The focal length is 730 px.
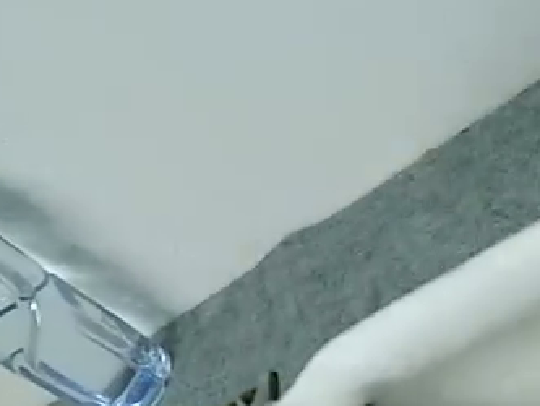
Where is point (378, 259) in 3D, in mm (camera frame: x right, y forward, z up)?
(65, 431, -33)

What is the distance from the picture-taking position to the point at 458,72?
0.44 meters

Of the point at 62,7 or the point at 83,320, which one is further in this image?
the point at 83,320

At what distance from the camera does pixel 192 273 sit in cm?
50.4

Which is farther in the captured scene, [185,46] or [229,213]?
[229,213]

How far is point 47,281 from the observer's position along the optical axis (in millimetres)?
457

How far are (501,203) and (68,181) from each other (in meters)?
0.25

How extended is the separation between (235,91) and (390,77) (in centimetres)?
9.1

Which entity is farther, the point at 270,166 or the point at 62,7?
the point at 270,166

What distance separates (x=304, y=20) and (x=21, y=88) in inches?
6.19

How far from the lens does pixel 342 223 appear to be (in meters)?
0.47

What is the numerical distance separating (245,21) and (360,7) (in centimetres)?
6.4

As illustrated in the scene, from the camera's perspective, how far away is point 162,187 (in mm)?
463

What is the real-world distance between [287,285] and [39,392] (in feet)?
0.70

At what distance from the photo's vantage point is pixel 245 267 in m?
0.51

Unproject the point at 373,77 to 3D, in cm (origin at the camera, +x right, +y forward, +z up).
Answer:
(6.1, 43.7, 7.4)

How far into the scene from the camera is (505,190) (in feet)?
1.33

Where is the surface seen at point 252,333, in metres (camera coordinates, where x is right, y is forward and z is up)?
(-0.012, 0.461, -0.083)

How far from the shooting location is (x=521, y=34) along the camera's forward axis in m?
0.43

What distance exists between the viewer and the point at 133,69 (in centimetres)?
41.8

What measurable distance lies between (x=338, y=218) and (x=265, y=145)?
6.9 cm
